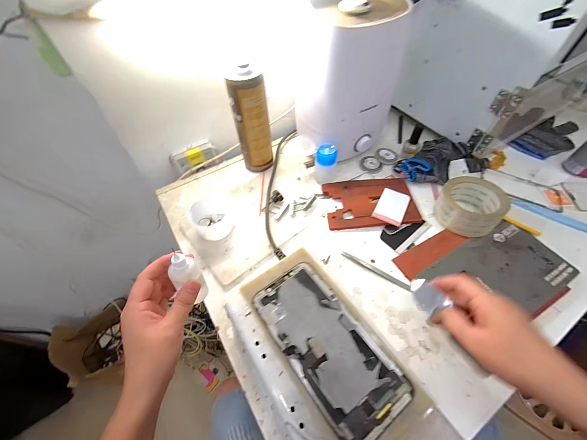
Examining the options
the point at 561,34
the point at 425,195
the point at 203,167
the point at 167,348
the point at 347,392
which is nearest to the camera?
the point at 347,392

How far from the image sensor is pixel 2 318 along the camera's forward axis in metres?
0.739

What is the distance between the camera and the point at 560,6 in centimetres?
34.0

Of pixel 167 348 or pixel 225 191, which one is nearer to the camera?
pixel 167 348

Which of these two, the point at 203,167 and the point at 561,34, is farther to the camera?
the point at 203,167

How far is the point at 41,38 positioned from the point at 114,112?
11.8 centimetres

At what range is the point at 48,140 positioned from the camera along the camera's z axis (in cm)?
54.7

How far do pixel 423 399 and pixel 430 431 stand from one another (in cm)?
1.9

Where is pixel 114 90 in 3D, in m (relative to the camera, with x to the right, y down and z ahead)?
(-0.287, -0.209, 0.411)

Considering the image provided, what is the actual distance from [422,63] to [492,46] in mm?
130

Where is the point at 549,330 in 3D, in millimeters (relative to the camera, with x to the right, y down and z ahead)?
(353, 152, 353)

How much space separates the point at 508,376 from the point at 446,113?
0.498 meters

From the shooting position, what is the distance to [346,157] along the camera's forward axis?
532 millimetres

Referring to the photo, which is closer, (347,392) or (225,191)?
(347,392)

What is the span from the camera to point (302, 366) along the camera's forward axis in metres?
0.209

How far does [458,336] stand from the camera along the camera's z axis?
0.879 feet

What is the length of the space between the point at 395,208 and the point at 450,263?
127mm

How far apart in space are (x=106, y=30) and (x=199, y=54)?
0.449 ft

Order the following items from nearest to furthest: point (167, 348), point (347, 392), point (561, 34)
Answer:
1. point (347, 392)
2. point (167, 348)
3. point (561, 34)

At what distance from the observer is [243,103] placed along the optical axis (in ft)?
1.395

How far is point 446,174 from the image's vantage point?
513 mm

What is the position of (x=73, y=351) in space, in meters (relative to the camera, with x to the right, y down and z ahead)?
(-0.765, 0.457, 0.889)

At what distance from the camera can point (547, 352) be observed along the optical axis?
22.8cm
